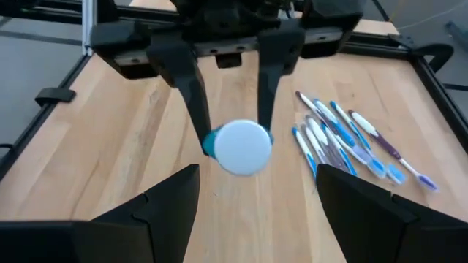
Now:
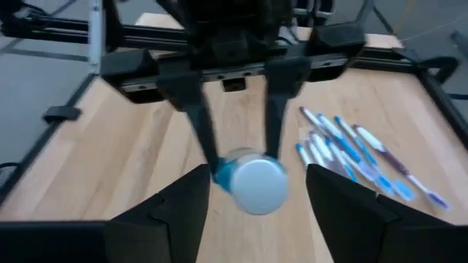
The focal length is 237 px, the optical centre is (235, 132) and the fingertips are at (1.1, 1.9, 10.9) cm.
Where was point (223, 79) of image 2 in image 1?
[216, 53]
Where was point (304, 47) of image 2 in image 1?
[298, 21]
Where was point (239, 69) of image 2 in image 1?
[232, 42]
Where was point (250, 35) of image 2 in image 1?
[242, 6]
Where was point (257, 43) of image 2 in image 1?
[250, 15]
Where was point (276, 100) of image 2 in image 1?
[269, 73]
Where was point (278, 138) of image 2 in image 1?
[270, 112]
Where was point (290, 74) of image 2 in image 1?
[283, 46]
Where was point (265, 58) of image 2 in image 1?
[258, 31]
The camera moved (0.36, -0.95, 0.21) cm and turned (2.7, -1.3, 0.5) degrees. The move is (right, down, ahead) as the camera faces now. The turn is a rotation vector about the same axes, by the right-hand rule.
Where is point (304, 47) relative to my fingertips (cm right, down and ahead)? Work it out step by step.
In image 1: (298, 21)
Lens distortion: small, but the shift is too small to rely on once the turn is undone
Estimated depth ≈ 16.9 cm
Right of the camera = (x − centre x) × depth ÷ focal length = (304 − 235) × 16.9 ÷ 237 = 4.9 cm
Down from the camera = (y − centre y) × depth ÷ focal length = (47 − 132) × 16.9 ÷ 237 = -6.1 cm
From the fingertips = (right, down, depth) − fingertips = (4.9, -6.1, 16.9) − (1.1, 1.9, 10.9) = (3.8, -8.0, 6.0) cm
Would the fingertips close on that exact spot? no
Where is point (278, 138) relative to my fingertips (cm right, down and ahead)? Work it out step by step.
In image 1: (270, 112)
Lens distortion: small
Corrected for the turn = (270, 112) rotated by (-2.7, 1.3, -0.5) degrees = (275, 123)
Disparity in y = 123 − 138 = -15 px
Pixels from centre = 123 − 132 = -9 px
Depth = (focal length × move down − pixels from centre × move ahead) ÷ disparity = (237 × (-0.95) − (-9) × 0.21) ÷ (-15) = (-225.15 − (-1.89)) ÷ (-15) = -223.26 ÷ (-15) = 14.9 cm
Right of the camera = (x − centre x) × depth ÷ focal length = (278 − 235) × 14.9 ÷ 237 = 2.7 cm
Down from the camera = (y − centre y) × depth ÷ focal length = (138 − 132) × 14.9 ÷ 237 = 0.4 cm
From the fingertips = (right, down, depth) − fingertips = (2.7, 0.4, 14.9) − (1.1, 1.9, 10.9) = (1.6, -1.5, 4.0) cm
Would the fingertips close on that exact spot? no
